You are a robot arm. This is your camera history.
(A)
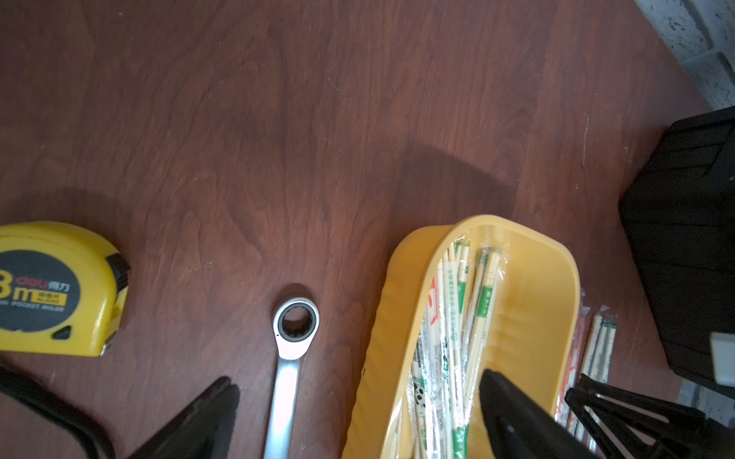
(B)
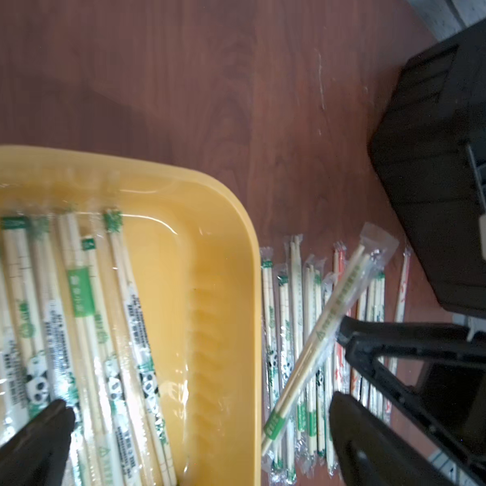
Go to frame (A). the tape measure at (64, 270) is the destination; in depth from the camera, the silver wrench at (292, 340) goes closer
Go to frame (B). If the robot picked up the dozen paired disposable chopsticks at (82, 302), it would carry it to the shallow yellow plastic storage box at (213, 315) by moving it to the right in the frame.
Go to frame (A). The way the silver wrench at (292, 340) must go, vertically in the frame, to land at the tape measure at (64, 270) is up.
